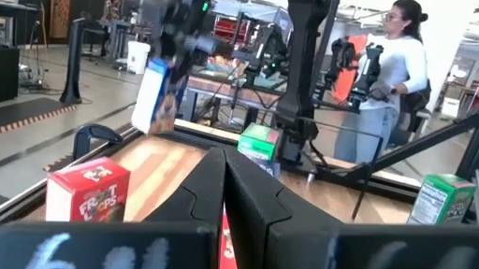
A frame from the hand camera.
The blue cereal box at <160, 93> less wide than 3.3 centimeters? no
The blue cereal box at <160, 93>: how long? Probably 12.4 centimeters.
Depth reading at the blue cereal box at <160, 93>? Depth: 49.8 centimeters.
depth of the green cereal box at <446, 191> Its depth is about 48.1 centimeters.
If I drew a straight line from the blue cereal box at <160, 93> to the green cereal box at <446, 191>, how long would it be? The distance is about 48.8 centimeters.
